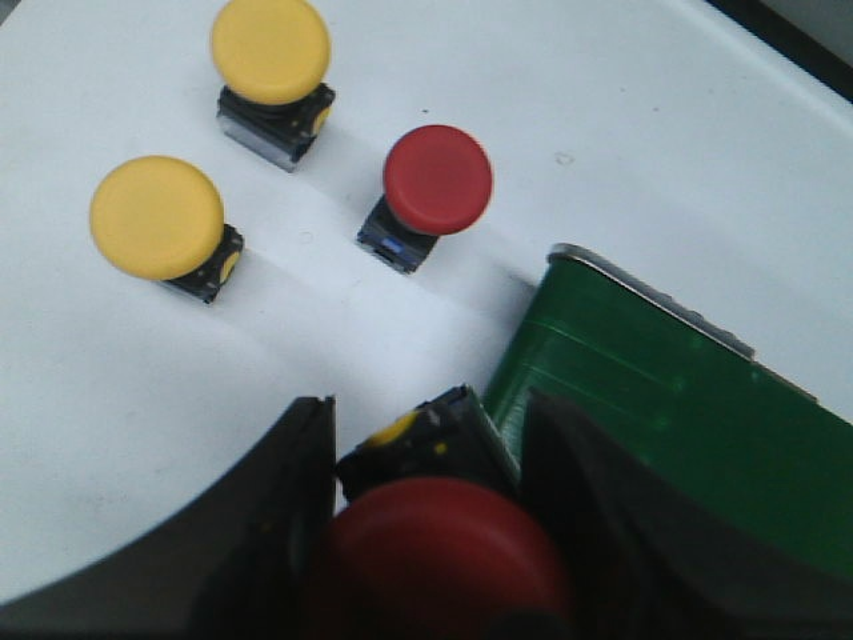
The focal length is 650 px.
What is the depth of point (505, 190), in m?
0.305
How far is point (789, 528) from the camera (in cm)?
23.4
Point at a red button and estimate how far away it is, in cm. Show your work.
Location: (436, 179)
Edge pixels: (438, 126), (438, 235)
Size in the image = 235 - 126 = 109 px
True size ≈ 3.8 cm
Distance = focal length * true size / size in the image = 650 * 3.8 / 109 = 22.7 cm
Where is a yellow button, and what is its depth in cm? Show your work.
Location: (155, 214)
Edge pixels: (157, 156), (157, 279)
Size in the image = 279 - 156 = 123 px
True size ≈ 3.8 cm
Distance = focal length * true size / size in the image = 650 * 3.8 / 123 = 20.1 cm
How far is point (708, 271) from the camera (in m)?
0.320
